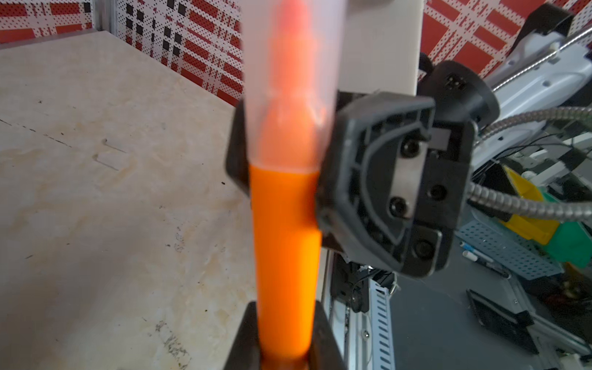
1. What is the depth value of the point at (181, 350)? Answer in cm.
Depth: 27.9 cm.
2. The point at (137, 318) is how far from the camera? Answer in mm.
Roughly 277 mm.
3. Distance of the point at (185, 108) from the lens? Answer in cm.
That's 55.1 cm.
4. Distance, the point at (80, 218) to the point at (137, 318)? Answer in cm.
Straight line: 14.7 cm.
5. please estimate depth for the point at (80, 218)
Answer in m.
About 0.310 m from the camera.
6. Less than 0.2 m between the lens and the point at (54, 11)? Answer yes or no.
no
